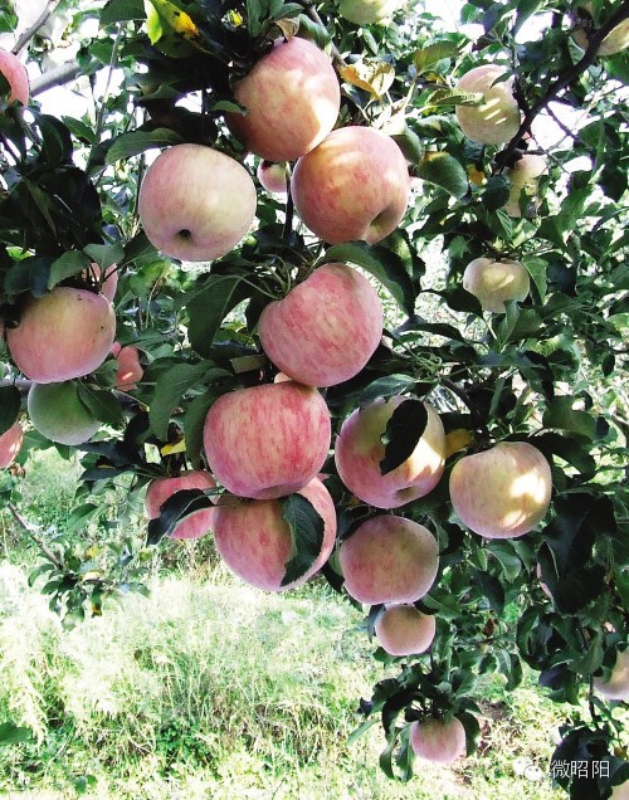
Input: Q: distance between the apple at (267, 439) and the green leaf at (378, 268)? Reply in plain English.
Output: 0.135 m or so.
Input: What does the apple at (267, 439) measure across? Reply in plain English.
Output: Something like 0.088 m.
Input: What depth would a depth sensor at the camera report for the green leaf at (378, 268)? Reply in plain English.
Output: Maybe 0.613 m.
